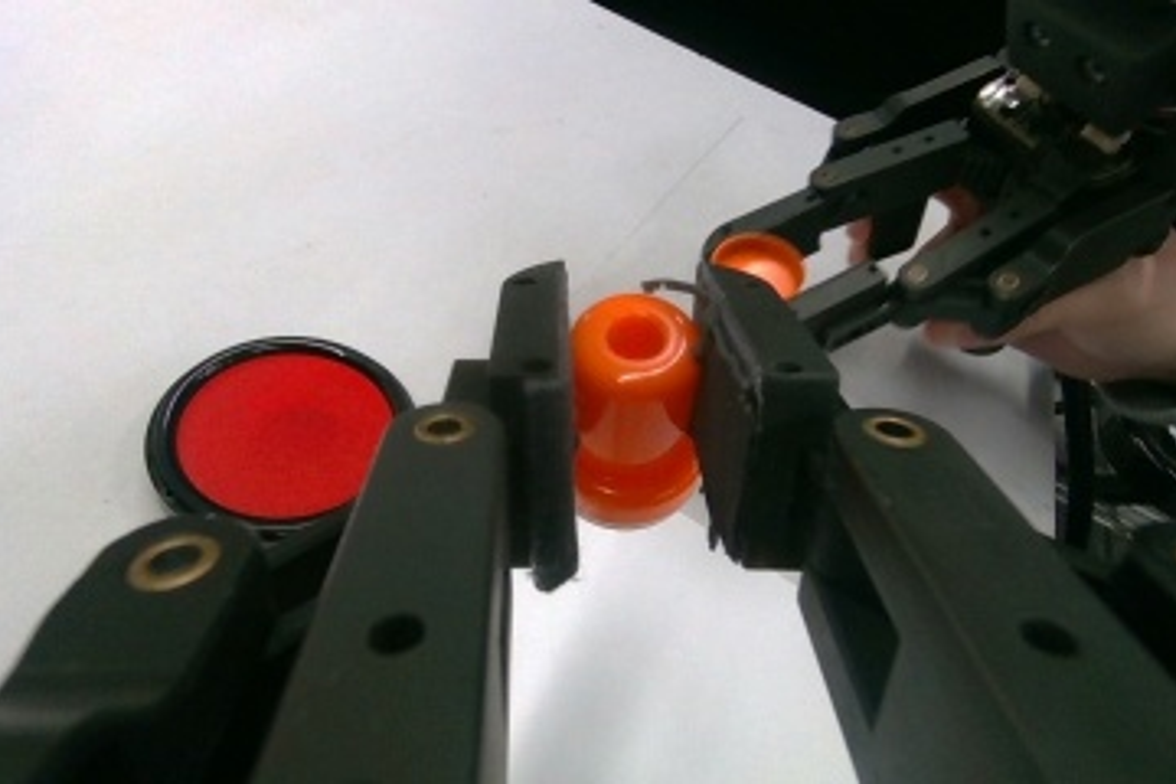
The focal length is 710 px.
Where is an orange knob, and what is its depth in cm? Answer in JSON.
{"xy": [632, 334], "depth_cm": 10.5}
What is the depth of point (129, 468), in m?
0.185
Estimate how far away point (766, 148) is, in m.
0.404
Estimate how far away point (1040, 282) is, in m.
0.184
